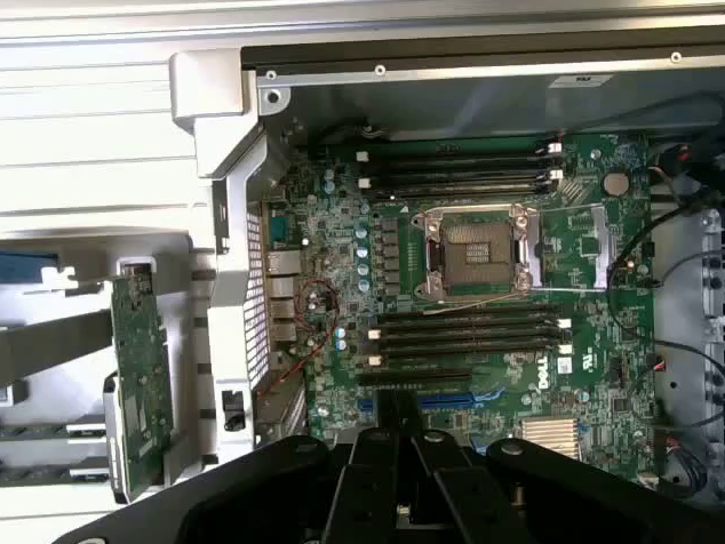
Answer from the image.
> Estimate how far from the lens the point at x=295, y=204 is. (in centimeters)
~35.9 cm.
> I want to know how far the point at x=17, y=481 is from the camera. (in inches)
~14.6 in.
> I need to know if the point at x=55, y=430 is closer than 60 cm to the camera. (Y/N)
Y.
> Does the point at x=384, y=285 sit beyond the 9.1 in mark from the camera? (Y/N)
Y.
